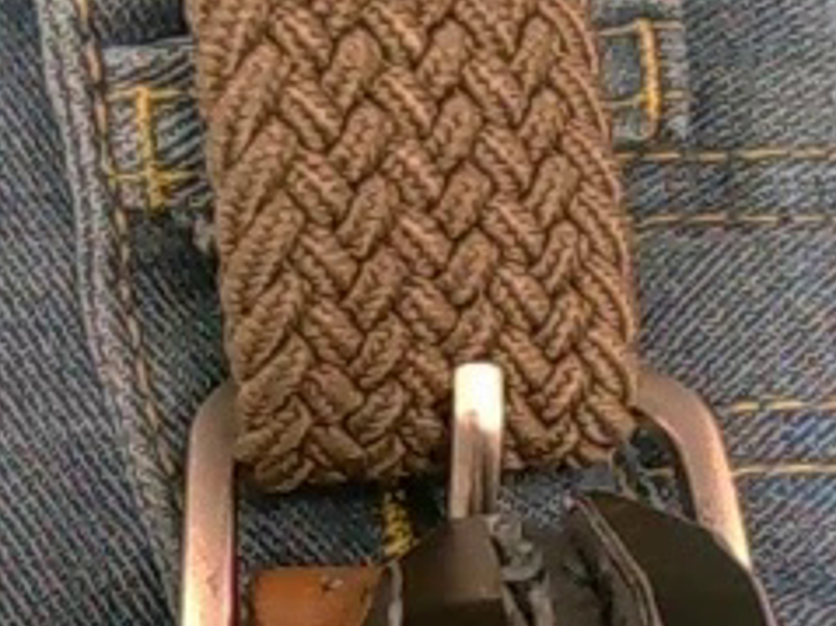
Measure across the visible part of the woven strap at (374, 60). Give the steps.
Physical span ≈ 2.9 cm
Endpoints: (196, 83), (588, 33)
Span in pixels = √((588 - 196)² + (83 - 33)²) = 395 px
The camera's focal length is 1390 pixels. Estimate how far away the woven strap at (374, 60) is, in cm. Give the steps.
Distance = focal length × physical span / span in pixels = 1390 × 2.9 / 395 = 10.2 cm
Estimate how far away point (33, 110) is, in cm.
12.8
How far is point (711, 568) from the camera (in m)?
0.08
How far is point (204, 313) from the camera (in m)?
0.12
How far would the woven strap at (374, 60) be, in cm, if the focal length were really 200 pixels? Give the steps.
Distance = focal length × physical span / span in pixels = 200 × 2.9 / 395 = 1.5 cm
